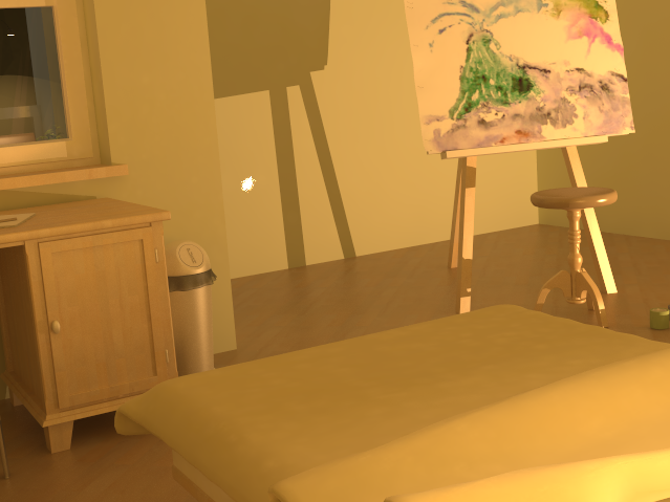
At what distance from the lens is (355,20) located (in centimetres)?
569

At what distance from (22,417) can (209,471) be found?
1.69m

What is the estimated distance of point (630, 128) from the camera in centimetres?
449

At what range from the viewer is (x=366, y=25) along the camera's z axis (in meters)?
5.73

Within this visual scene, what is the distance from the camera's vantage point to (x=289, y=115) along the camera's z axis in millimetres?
5529

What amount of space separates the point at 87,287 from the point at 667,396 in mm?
1778

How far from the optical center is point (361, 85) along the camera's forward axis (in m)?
5.76

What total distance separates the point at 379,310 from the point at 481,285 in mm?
674

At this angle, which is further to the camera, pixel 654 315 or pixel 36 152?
pixel 654 315

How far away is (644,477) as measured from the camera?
1.41 metres

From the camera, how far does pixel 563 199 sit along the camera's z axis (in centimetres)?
386

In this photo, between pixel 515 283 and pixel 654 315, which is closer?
pixel 654 315

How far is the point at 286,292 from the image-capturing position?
4980mm

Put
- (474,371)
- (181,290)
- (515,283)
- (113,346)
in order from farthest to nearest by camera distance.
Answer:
(515,283)
(181,290)
(113,346)
(474,371)

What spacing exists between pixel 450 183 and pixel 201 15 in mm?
2858

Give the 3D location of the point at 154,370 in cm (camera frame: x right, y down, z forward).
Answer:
(-60, 40, 304)

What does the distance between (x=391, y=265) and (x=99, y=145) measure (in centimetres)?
230

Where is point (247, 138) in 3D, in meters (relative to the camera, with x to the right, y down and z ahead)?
(-0.51, -0.66, 5.41)

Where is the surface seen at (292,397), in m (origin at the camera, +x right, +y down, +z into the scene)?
(-0.09, 0.32, 2.00)

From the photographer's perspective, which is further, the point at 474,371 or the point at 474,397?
the point at 474,371

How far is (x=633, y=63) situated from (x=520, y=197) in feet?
3.97

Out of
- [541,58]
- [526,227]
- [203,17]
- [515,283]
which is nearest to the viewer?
[203,17]

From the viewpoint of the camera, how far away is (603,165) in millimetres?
6055
